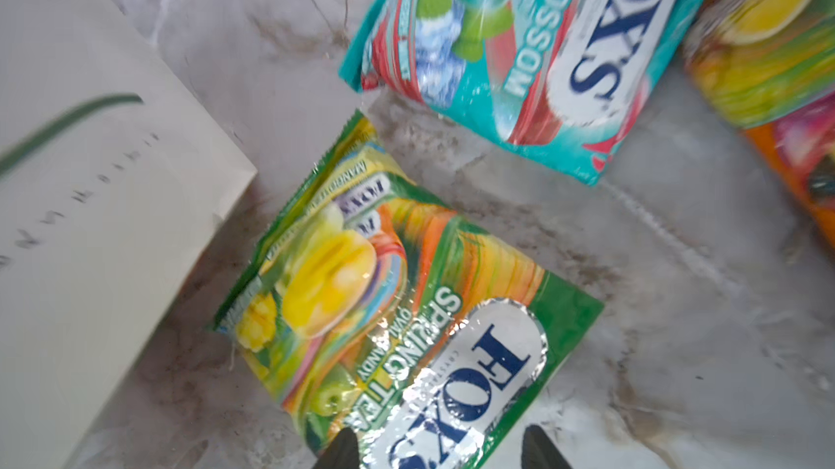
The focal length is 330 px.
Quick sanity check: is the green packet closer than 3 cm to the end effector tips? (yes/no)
no
